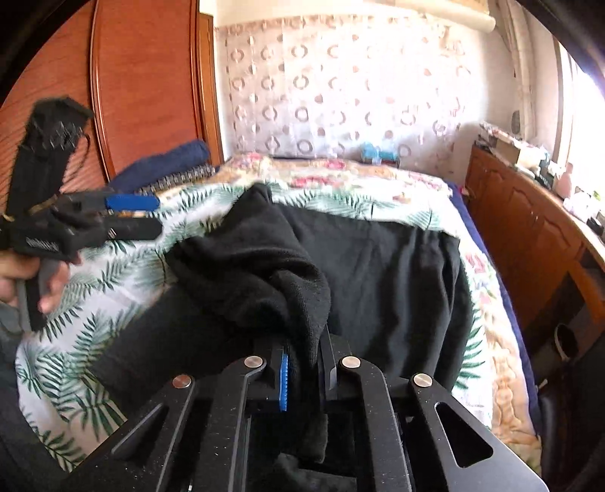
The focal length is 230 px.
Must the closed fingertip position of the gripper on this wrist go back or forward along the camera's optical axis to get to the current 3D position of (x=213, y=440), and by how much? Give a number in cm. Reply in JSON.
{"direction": "back", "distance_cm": 8.6}

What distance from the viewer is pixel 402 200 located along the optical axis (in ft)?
3.320

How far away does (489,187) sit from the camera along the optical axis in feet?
4.188

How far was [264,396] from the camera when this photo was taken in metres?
0.068

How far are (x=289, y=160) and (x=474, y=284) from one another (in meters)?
1.266

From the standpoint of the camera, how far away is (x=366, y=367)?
0.078 m

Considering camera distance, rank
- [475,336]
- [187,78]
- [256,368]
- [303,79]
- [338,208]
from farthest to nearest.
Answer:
1. [303,79]
2. [187,78]
3. [338,208]
4. [475,336]
5. [256,368]

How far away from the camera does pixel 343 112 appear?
171.3cm

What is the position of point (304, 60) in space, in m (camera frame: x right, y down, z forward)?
(0.020, -1.678, 1.472)

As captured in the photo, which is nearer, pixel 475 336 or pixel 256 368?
pixel 256 368

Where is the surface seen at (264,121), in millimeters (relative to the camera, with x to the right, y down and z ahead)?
(-350, -1276, 1917)

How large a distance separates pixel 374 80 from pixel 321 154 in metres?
0.864

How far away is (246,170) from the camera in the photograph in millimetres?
1292

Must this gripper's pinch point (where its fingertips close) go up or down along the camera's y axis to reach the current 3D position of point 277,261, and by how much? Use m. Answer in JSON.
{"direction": "up", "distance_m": 0.034}

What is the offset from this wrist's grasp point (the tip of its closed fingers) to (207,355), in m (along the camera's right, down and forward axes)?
(-0.076, 0.040, 0.034)

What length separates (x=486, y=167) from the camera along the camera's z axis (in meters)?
1.303

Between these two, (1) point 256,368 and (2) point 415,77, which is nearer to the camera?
(1) point 256,368

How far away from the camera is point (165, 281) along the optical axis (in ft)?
0.804

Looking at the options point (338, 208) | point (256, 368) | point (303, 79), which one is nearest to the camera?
point (256, 368)

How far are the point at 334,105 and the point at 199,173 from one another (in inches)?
68.72

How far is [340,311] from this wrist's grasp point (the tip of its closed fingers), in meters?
0.075

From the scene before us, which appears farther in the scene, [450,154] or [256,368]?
[450,154]

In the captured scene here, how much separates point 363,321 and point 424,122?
6.708 feet

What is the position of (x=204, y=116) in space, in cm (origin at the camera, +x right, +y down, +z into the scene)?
(-60.3, -87.1, 116.2)

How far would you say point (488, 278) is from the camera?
1.939ft

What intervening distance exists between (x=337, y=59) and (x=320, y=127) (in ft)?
2.207

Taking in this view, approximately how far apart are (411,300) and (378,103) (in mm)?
1997
